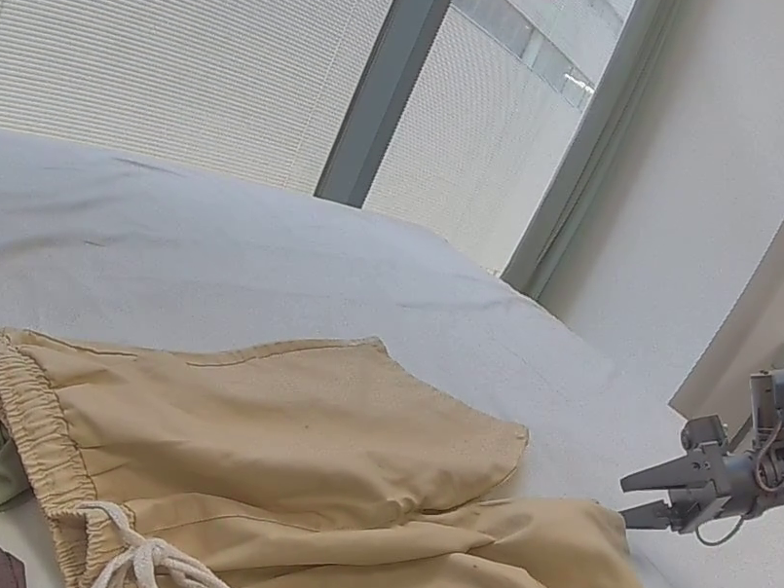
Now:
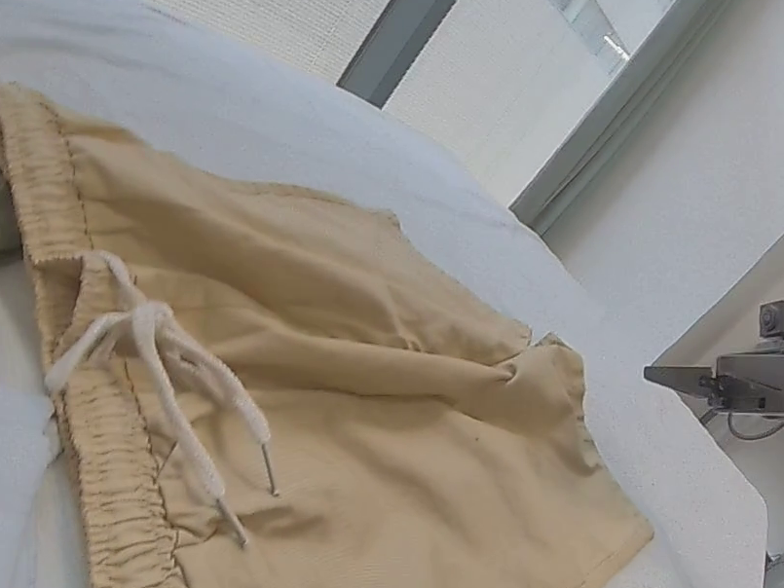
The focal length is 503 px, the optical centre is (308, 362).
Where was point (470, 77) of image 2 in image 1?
[442, 156]
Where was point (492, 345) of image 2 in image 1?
[485, 471]
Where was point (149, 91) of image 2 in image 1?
[133, 268]
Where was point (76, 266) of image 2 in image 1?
[81, 519]
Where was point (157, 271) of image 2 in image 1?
[153, 501]
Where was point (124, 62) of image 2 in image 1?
[106, 239]
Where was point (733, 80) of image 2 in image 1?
[695, 97]
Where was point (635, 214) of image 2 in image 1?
[629, 251]
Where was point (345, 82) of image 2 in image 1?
[324, 187]
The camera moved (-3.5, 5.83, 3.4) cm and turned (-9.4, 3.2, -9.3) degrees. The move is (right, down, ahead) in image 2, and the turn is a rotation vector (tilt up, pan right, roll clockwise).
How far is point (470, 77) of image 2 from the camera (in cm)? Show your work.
Match in image 1: (442, 156)
Lens distortion: too large to triangulate
Depth ≈ 148.1 cm
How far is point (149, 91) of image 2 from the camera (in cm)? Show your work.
Match in image 1: (133, 268)
Lens distortion: too large to triangulate
Depth ≈ 47.9 cm
